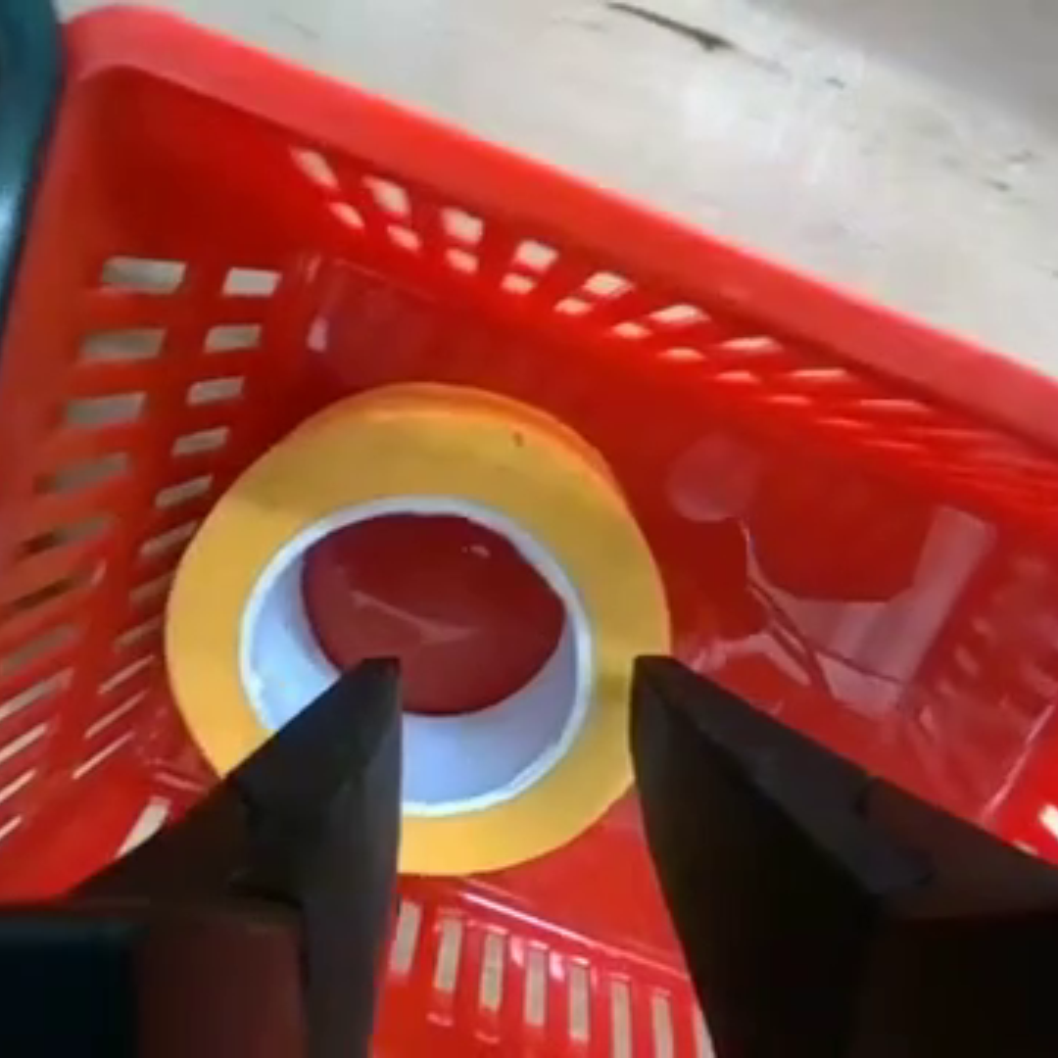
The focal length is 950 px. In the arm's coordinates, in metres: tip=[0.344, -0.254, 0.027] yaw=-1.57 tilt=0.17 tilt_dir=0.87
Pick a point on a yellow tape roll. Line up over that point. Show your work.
Yellow tape roll: at (421, 621)
Where the gripper would land: (532, 612)
Gap right in the image ~ -0.016 m
Gap up in the image ~ -0.002 m
Image right, in the arm's axes = (cos(yaw), sin(yaw)) = (cos(-1.57), sin(-1.57)) = (0.001, -1.000)
Image up, in the arm's axes = (-sin(yaw), cos(yaw)) = (1.000, 0.001)
Move = gap right * image right + gap up * image up = -0.016 * (0.001, -1.000) + (-0.002) * (1.000, 0.001) = (-0.002, 0.016) m
Goal = tip + move = (0.344, -0.254) + (-0.002, 0.016) = (0.342, -0.238) m
Length of the move = sqrt((-0.002)**2 + 0.016**2) = 0.016 m
Lined up before moving (within 0.02 m)? 0.016 < 0.02, so yes
